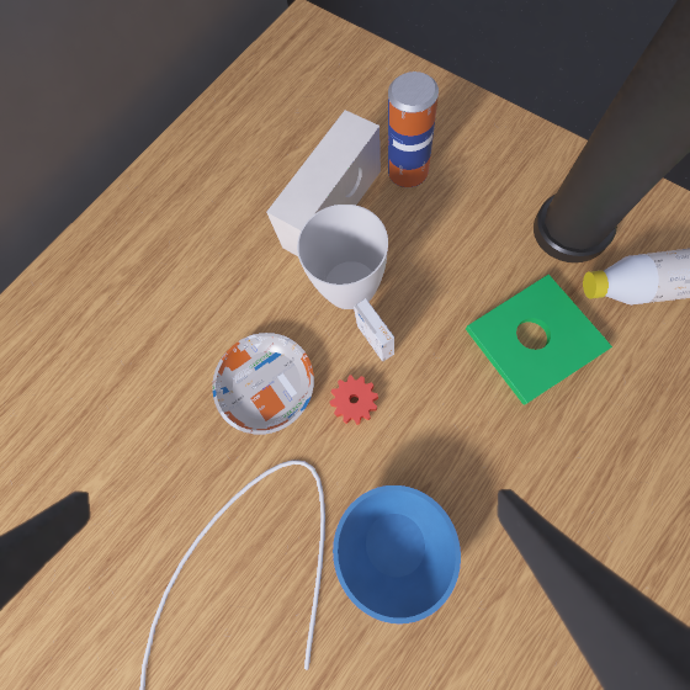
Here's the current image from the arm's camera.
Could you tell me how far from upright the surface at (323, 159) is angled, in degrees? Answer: 90
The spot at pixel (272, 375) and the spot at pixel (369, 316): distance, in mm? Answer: 141
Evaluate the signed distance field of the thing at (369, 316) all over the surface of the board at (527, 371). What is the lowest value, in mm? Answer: 89
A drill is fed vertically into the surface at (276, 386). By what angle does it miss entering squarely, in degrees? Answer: 0
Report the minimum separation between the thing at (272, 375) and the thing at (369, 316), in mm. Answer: 69
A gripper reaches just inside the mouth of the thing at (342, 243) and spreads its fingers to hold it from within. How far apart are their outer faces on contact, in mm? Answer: 91
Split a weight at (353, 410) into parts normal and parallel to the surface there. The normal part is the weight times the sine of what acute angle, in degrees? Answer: 88
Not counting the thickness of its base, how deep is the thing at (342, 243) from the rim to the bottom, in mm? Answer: 99
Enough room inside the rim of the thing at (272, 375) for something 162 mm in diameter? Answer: no
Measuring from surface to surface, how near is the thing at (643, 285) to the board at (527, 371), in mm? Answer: 15
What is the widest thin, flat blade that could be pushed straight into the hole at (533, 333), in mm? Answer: 37
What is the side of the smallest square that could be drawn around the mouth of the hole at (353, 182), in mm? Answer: 37
